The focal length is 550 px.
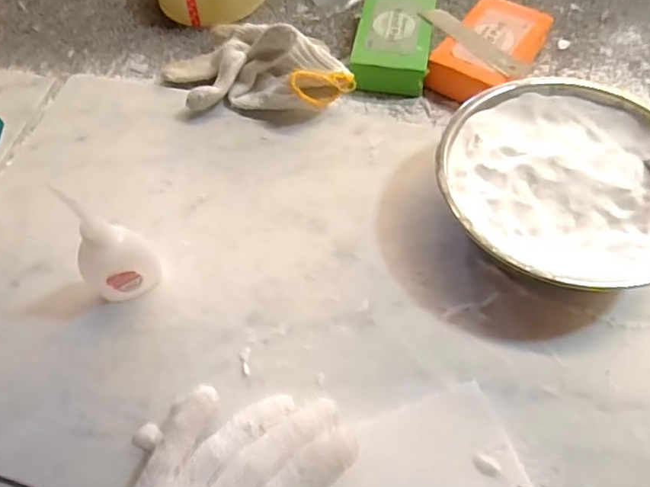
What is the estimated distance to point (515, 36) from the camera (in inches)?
17.30

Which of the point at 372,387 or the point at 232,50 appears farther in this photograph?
the point at 232,50

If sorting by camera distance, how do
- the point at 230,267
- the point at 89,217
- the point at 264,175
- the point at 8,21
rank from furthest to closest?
the point at 8,21 → the point at 264,175 → the point at 230,267 → the point at 89,217

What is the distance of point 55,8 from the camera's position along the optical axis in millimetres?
521

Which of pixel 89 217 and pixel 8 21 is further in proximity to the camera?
pixel 8 21

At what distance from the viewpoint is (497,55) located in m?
0.425

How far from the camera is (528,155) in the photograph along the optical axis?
34.7 cm

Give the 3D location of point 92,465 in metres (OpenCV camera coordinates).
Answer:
(-0.129, 0.123, 0.300)

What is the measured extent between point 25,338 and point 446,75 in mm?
356

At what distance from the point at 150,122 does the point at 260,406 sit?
244 mm

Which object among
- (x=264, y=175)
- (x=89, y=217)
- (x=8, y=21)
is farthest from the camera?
(x=8, y=21)

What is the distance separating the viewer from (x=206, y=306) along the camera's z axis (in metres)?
0.347

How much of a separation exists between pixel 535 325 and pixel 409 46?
0.758 ft

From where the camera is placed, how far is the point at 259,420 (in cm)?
29.1

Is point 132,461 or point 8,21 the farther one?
point 8,21

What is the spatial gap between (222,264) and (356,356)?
0.345 ft

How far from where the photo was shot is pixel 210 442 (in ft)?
0.925

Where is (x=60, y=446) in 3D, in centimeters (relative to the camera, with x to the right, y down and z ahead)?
(-14.9, 11.5, 30.5)

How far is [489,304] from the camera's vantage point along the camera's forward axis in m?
0.347

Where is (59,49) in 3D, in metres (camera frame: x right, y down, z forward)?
(-0.249, -0.182, 0.490)

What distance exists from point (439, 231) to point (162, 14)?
340 millimetres

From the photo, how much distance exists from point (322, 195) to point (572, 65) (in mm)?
245

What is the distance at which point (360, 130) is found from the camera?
0.420m
